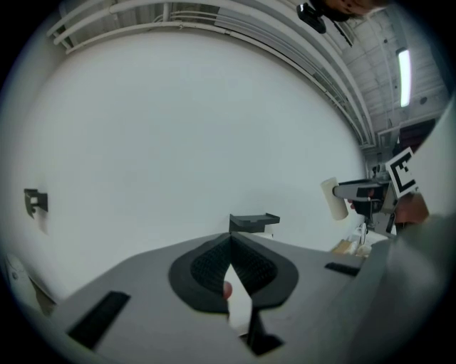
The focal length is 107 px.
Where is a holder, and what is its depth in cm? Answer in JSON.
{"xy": [254, 221], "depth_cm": 32.2}
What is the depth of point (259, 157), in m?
0.444
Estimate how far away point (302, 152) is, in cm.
55.8
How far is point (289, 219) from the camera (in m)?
0.481
